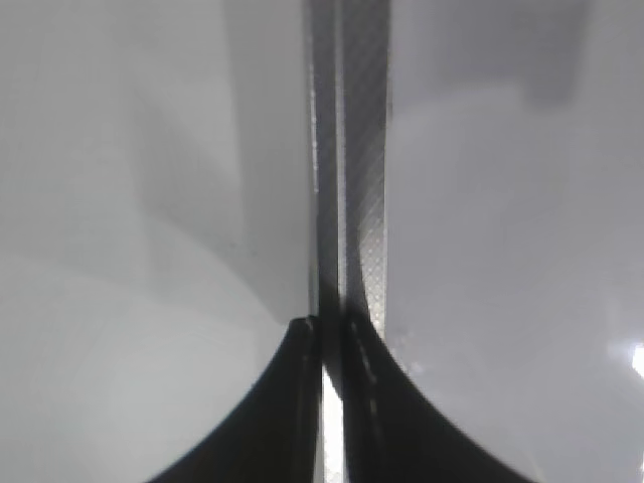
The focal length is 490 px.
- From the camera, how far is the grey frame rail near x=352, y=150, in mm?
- around 103 mm
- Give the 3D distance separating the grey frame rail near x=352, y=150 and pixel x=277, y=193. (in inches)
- around 0.8 in
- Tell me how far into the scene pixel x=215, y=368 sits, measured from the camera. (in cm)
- around 12.6 cm
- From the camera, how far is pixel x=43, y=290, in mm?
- around 115 mm
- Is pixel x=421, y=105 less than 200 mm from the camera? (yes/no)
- yes
